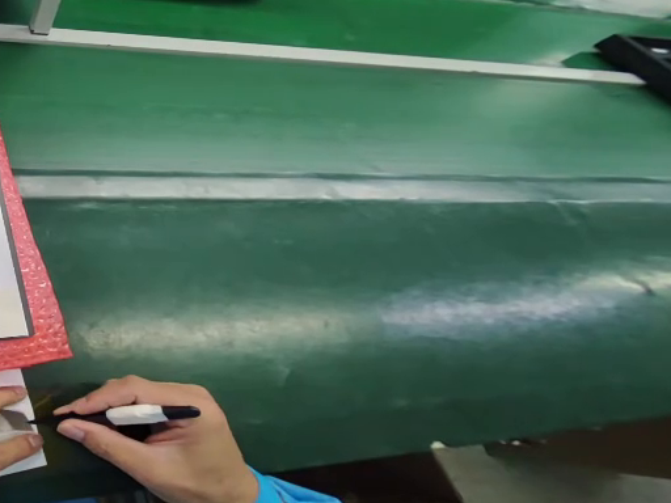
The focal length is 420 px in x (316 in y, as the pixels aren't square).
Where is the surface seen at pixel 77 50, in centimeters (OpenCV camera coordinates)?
(-26.0, -35.3, 49.1)

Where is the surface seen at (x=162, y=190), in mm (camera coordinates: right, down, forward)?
(-135, -80, 445)

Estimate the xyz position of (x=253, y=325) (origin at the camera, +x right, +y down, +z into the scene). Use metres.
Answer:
(-0.056, 0.091, 0.446)

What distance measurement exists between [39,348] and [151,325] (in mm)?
129

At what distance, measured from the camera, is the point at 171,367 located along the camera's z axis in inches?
14.63

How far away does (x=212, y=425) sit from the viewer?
27.8cm

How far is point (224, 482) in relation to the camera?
288mm

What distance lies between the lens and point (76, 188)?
380 mm

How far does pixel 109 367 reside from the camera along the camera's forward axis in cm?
33.4

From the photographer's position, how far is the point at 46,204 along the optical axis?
1.153 ft

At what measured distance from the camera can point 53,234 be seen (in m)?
0.34

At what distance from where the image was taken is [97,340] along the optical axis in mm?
337

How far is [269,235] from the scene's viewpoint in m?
0.51

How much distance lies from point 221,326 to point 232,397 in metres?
0.07
